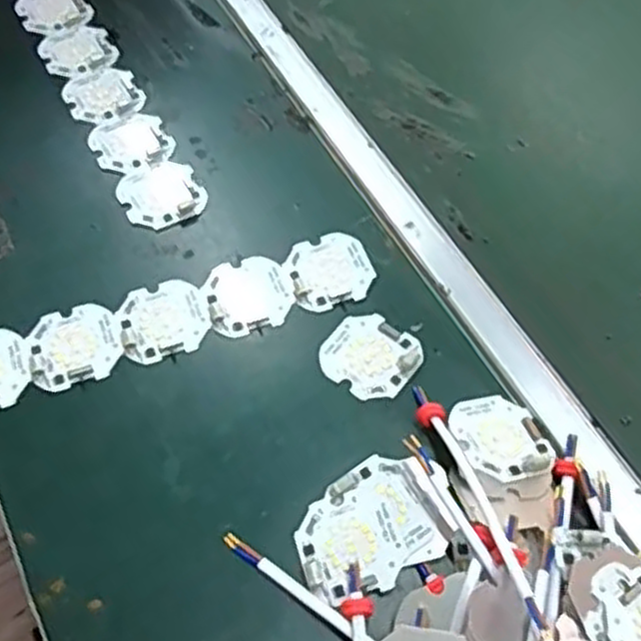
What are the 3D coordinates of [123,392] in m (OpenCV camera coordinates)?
(-0.101, 0.037, 0.405)

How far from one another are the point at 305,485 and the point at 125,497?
86 mm

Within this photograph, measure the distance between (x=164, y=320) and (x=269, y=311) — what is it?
57mm

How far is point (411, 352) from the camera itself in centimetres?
41.8

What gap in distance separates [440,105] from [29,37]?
0.285 meters

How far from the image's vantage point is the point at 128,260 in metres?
0.446

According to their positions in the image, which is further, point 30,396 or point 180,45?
point 180,45

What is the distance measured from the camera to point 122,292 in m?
0.433

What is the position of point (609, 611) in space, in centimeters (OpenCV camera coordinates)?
(12.0, 12.1, 32.7)

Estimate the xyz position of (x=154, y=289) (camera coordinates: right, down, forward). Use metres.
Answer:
(-0.092, -0.017, 0.437)

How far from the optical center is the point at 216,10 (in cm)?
56.3

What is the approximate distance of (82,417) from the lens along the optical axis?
39.8 centimetres

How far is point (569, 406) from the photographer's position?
40.1 centimetres

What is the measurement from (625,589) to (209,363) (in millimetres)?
224

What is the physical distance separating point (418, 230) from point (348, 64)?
0.508ft

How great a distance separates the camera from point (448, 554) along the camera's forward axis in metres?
0.361

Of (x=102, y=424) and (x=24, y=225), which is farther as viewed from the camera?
(x=24, y=225)

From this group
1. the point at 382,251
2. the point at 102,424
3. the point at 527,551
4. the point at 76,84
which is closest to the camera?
the point at 527,551

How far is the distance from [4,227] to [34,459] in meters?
0.148

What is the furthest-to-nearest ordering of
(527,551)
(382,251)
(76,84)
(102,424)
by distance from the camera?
(76,84)
(382,251)
(102,424)
(527,551)

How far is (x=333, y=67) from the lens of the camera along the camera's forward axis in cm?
54.5

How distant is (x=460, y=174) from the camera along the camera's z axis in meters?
0.506

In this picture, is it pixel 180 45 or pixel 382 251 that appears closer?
pixel 382 251
